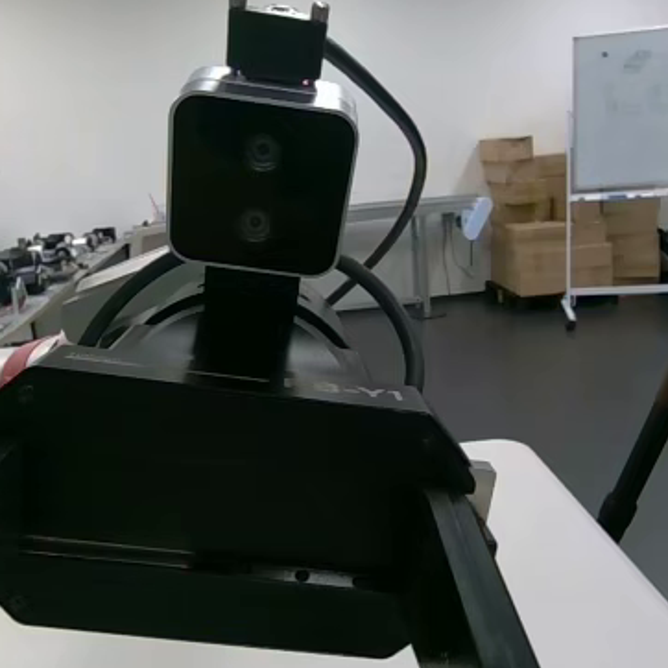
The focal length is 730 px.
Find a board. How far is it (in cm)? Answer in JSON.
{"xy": [633, 109], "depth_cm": 448.2}
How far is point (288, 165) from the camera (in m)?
0.168
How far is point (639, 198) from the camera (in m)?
4.969
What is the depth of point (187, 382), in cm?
16.2
